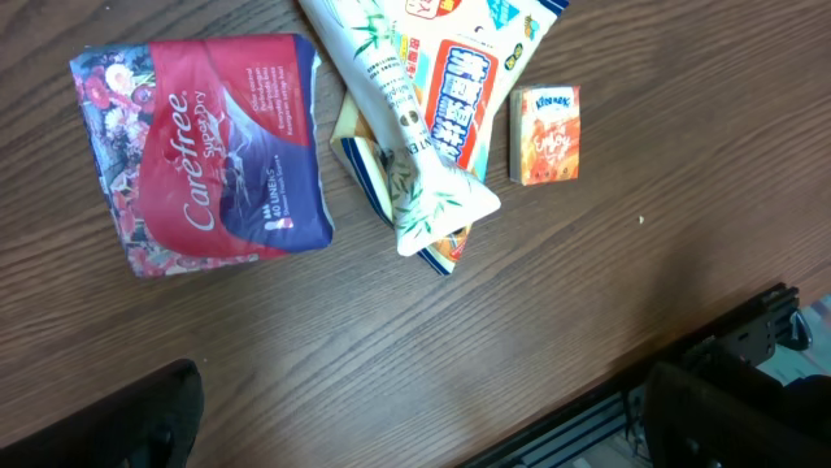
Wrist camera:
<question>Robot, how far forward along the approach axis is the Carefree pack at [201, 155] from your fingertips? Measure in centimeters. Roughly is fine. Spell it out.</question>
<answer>sixteen centimetres</answer>
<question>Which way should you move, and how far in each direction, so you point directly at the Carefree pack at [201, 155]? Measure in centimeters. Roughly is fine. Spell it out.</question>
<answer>left by twelve centimetres, up by one centimetre</answer>
